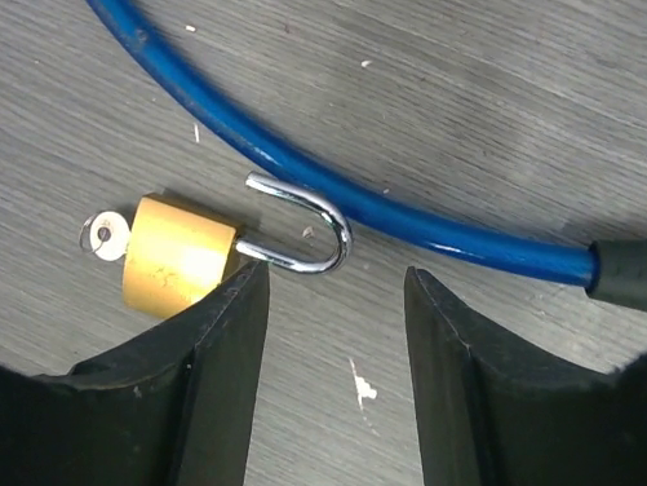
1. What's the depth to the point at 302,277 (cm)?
Along the camera's viewing axis, the point at 302,277 is 20.0 cm out.
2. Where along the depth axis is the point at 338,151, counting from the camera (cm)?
The point at 338,151 lies at roughly 18.3 cm from the camera.
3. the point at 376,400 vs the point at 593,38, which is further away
As for the point at 376,400 and the point at 593,38, the farther away is the point at 376,400.
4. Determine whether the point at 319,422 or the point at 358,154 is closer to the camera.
Between the point at 358,154 and the point at 319,422, the nearer to the camera turns out to be the point at 358,154.
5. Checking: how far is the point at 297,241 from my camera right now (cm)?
The point at 297,241 has a depth from the camera of 19.6 cm.
